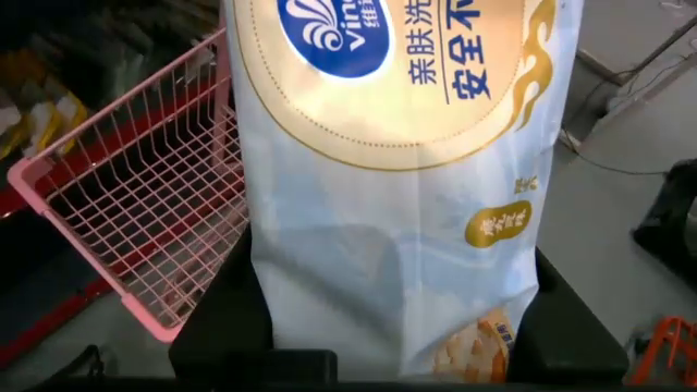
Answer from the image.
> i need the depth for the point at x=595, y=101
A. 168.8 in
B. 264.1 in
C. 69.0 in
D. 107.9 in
C
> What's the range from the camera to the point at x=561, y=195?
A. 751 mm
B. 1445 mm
B
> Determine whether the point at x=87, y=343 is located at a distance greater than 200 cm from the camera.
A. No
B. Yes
A
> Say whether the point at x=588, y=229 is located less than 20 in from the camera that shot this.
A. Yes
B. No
B
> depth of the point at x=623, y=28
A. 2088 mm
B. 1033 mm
A
